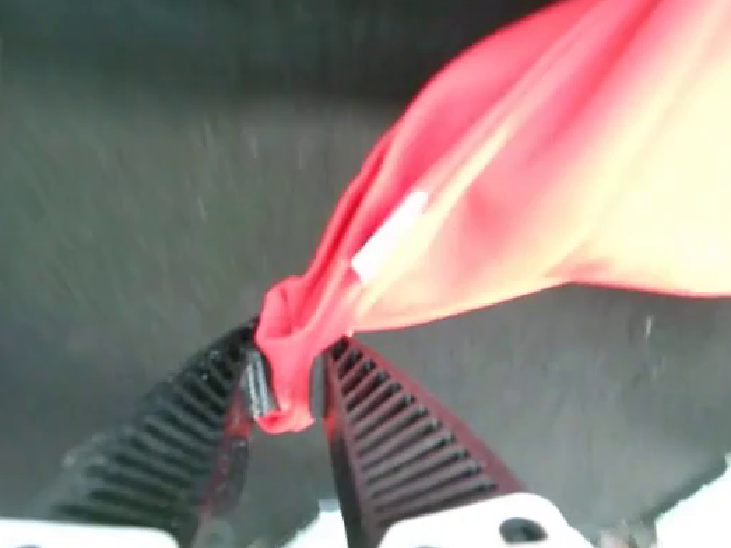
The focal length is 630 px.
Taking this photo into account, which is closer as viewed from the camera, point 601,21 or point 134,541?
point 134,541

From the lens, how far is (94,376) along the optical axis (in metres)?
0.214

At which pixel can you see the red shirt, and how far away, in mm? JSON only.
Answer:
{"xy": [583, 133], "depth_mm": 159}

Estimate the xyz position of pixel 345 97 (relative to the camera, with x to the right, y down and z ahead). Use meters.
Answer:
(-0.005, -0.049, 0.173)

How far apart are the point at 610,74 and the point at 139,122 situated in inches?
4.87

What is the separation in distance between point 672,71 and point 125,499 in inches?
6.06

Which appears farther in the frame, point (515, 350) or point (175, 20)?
point (515, 350)

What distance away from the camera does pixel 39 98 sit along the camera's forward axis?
0.168 metres

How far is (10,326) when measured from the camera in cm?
20.1

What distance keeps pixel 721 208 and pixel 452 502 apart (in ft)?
0.460

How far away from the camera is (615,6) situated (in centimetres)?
15.0

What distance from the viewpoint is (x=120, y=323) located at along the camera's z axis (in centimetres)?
20.3

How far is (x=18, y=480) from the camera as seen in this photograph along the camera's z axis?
9.33 inches

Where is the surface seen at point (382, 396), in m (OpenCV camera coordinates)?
(0.003, 0.021, 0.108)

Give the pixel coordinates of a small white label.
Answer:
(389, 236)

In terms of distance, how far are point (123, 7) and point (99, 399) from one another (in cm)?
12.9

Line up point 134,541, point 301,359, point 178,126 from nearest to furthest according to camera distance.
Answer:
point 134,541
point 301,359
point 178,126

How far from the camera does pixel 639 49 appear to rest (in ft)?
0.505

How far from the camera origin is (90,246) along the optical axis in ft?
0.617
